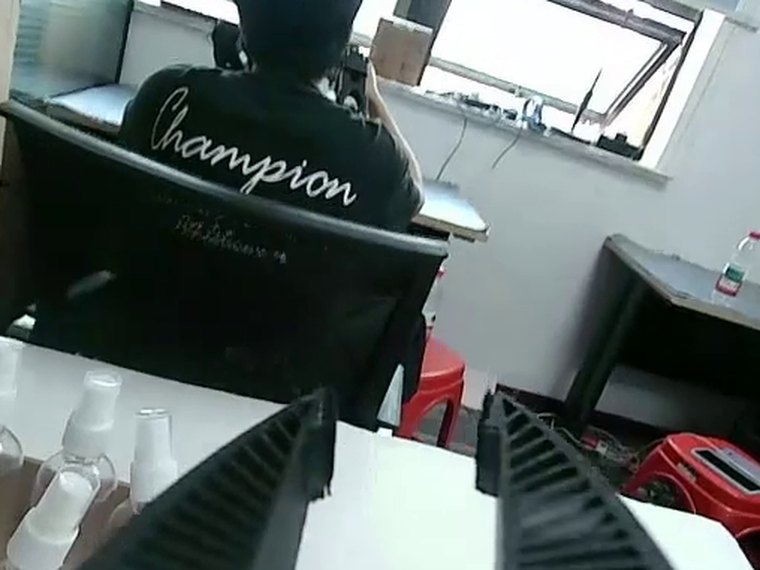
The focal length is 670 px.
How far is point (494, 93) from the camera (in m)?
2.14
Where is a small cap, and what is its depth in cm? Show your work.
Pixel: (92, 419)
Edge pixels: (81, 455), (103, 371)
Size in pixels = sqrt((103 - 81)^2 + (455 - 371)^2) = 87 px
Real size: about 4.3 cm
Distance from the camera = focal length * real size / size in pixels = 670 * 4.3 / 87 = 33.1 cm
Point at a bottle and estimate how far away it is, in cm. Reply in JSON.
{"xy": [81, 455], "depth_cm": 34.0}
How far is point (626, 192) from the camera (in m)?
2.18
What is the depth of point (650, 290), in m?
2.10
